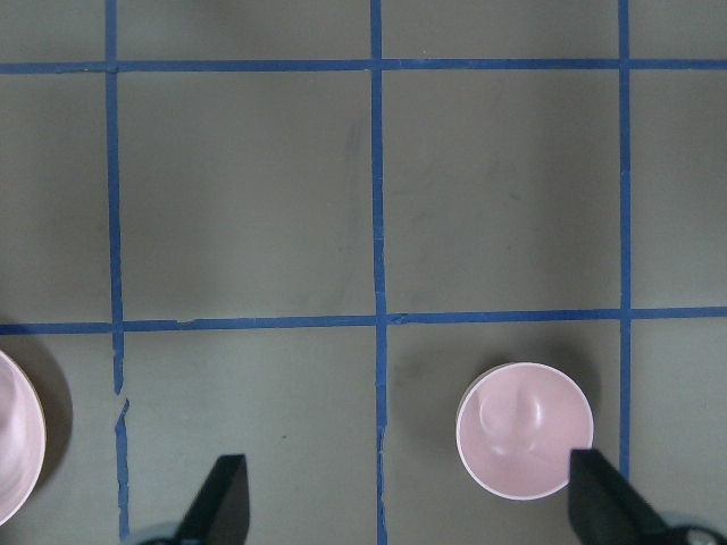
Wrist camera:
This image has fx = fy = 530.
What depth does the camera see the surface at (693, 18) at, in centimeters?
Its depth is about 49.3 centimeters.
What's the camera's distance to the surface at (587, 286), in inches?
The depth is 19.8 inches.
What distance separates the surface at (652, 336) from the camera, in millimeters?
507 millimeters.
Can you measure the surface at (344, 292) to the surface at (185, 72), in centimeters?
Close to 24.7 centimeters.
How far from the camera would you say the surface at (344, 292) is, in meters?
Close to 0.493 meters.
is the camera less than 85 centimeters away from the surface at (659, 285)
Yes.
